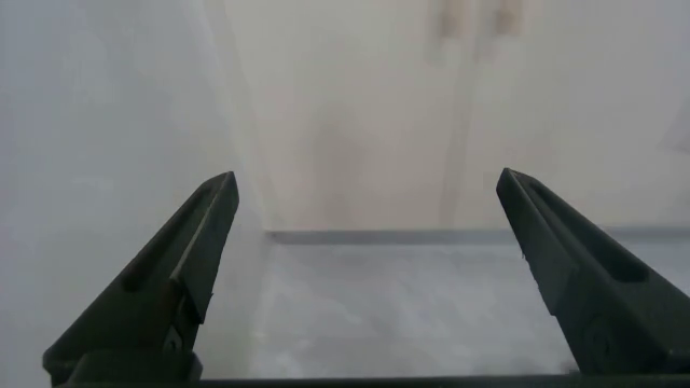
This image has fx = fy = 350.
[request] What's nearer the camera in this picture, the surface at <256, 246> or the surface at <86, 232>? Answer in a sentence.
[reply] The surface at <86, 232> is nearer.
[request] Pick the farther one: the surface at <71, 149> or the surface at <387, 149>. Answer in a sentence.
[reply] The farther one is the surface at <387, 149>.
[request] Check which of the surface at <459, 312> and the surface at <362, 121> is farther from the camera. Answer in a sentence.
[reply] The farther one is the surface at <459, 312>.
